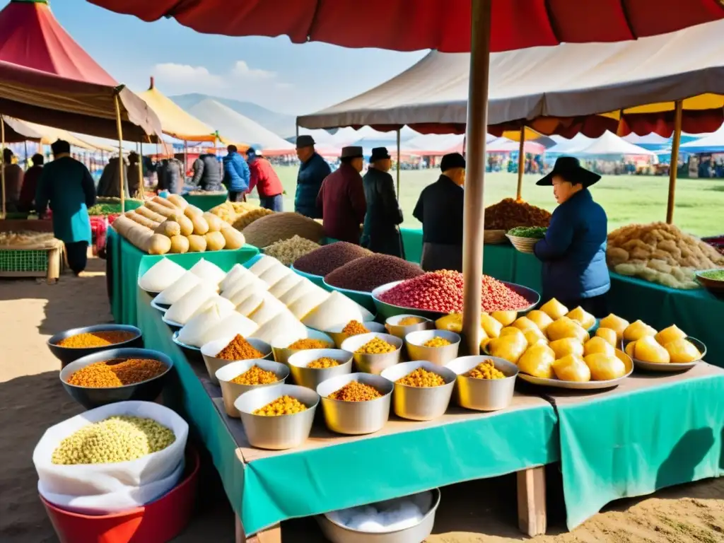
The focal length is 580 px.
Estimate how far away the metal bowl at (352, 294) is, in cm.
311.3
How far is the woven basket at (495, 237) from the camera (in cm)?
574.2
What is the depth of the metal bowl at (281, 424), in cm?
173.5
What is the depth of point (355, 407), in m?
1.807
